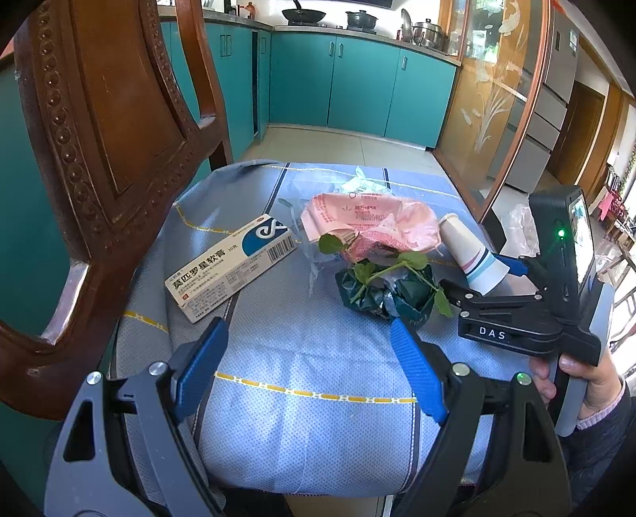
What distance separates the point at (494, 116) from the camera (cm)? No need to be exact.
84cm
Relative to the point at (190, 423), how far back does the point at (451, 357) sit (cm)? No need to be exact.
5cm
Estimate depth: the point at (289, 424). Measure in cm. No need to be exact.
14cm
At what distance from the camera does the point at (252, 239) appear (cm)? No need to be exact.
24cm
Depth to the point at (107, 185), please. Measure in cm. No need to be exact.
12cm
